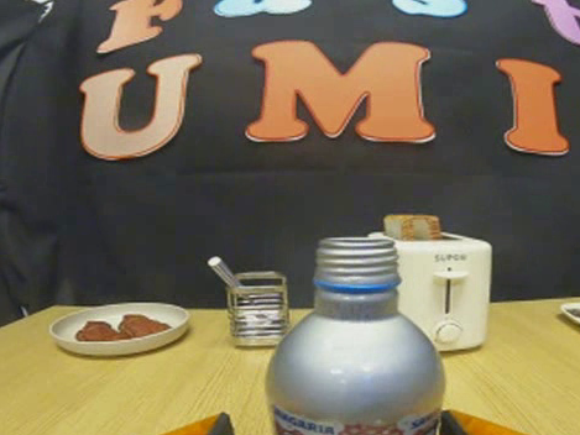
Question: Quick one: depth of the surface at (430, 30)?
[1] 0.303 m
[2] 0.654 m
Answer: 2

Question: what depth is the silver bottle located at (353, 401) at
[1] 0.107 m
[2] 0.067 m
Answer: 1

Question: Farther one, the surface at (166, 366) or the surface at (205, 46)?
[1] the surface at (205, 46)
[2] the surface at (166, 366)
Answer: 1

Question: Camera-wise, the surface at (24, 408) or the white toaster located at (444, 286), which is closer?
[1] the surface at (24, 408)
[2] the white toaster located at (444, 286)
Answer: 1

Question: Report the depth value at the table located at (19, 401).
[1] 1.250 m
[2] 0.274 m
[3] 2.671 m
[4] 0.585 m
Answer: 2

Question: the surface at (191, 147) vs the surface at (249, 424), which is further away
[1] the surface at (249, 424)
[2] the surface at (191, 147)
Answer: 2

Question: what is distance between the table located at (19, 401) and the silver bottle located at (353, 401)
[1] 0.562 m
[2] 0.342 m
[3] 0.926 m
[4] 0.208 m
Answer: 2

